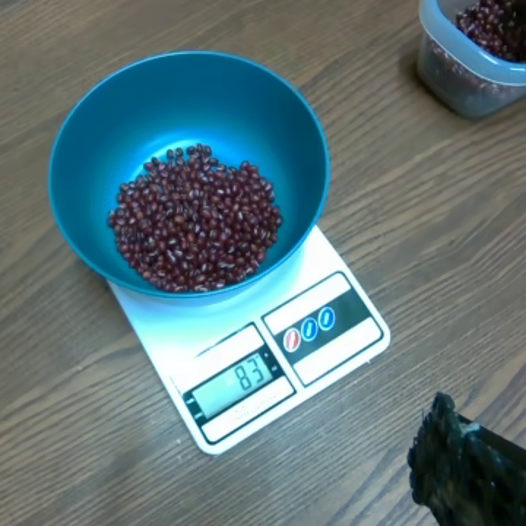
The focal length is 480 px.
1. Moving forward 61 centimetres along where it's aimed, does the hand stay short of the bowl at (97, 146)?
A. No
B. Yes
A
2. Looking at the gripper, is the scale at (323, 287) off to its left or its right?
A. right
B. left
A
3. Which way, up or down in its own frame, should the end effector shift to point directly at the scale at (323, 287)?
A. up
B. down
B
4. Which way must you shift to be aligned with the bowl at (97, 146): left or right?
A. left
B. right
A
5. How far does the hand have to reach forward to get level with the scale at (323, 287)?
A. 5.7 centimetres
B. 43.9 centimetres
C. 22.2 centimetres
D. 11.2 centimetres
C
